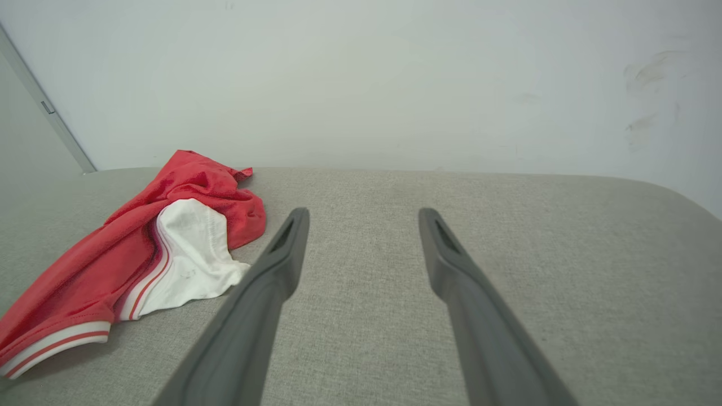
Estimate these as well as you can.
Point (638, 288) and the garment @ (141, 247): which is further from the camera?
Looks like the garment @ (141, 247).
